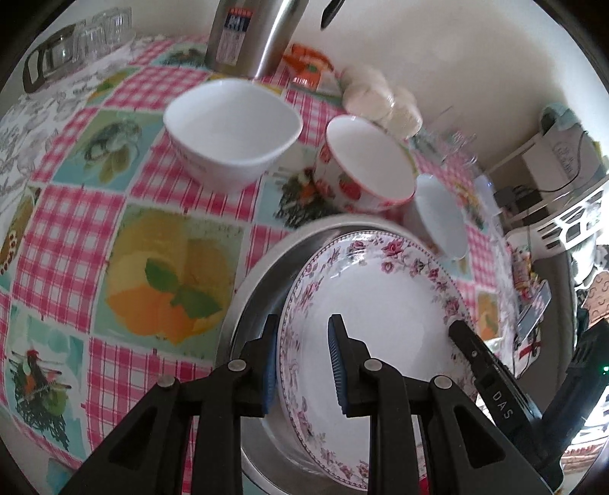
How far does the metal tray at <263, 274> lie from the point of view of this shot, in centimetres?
Close to 13 centimetres.
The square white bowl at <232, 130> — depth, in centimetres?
Looks like 21 centimetres.
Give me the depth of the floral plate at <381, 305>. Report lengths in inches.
The depth is 7 inches.
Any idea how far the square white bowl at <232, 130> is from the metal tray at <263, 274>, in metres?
Straight line: 0.18 metres.
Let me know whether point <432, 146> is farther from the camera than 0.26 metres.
Yes
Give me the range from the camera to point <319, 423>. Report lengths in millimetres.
109 millimetres from the camera.
